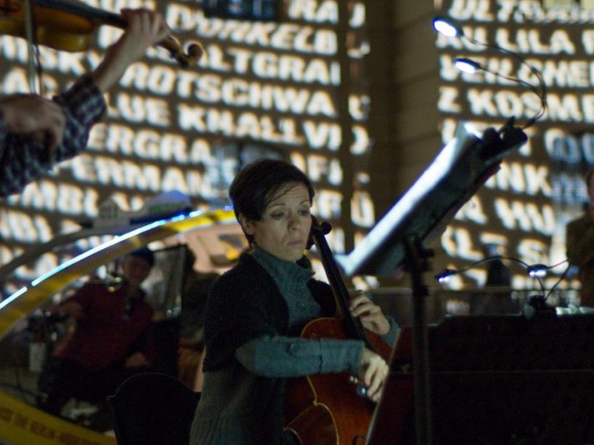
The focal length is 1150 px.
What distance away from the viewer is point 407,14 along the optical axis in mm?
16630

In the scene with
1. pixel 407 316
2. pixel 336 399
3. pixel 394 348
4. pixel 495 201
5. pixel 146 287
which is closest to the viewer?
pixel 394 348

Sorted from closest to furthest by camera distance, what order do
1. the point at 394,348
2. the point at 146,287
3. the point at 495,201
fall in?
the point at 394,348 < the point at 146,287 < the point at 495,201

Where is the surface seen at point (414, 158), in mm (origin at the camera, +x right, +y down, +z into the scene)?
(1651, -895, 16270)

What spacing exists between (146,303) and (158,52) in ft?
24.4

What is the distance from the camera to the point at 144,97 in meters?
15.2

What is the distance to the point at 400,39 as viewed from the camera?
16765mm

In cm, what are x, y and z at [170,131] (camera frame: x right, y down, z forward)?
(-170, -122, 1540)

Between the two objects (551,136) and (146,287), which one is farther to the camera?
(551,136)

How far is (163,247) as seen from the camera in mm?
7857

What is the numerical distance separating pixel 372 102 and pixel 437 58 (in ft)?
4.02

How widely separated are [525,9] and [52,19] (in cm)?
1446

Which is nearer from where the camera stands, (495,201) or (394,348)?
(394,348)

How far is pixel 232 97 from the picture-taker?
15823 millimetres

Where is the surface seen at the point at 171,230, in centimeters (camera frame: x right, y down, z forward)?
(-80, 5, 736)

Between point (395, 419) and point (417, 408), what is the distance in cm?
23

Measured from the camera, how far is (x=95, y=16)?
272 centimetres

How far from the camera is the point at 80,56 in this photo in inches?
576

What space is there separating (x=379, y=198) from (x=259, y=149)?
73.5 inches

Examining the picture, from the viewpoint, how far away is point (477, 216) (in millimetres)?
15811

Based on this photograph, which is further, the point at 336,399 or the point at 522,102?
the point at 522,102

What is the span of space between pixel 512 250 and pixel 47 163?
45.2 feet

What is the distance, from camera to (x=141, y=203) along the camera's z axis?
49.8 ft
